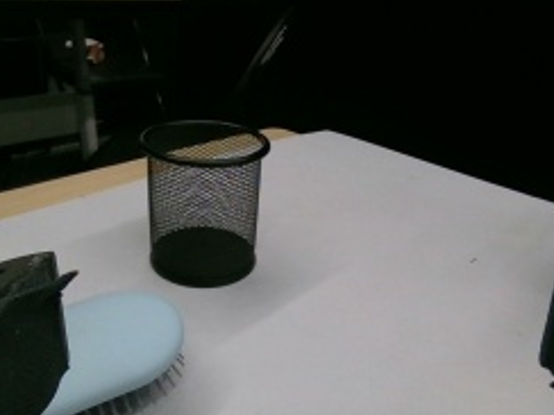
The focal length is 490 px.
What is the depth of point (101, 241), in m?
0.406
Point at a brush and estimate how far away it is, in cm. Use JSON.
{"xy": [123, 325], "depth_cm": 25.2}
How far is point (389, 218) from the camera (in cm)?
48.9
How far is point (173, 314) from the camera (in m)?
0.267
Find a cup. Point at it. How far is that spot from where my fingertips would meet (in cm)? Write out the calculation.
Where the fingertips would meet: pixel (316, 278), depth ~ 11.2 cm
Cup: pixel (203, 198), depth ~ 32.4 cm
Ahead = object depth - fingertip depth = 32.4 - 11.2 = 21.2 cm
Right of the fingertips ~ -5.5 cm
Down from the fingertips ~ -4.9 cm
Straight-line distance = sqrt(ahead**2 + right**2 + down**2) = sqrt(21.2**2 + (-5.5)**2 + (-4.9)**2) = 22.4 cm
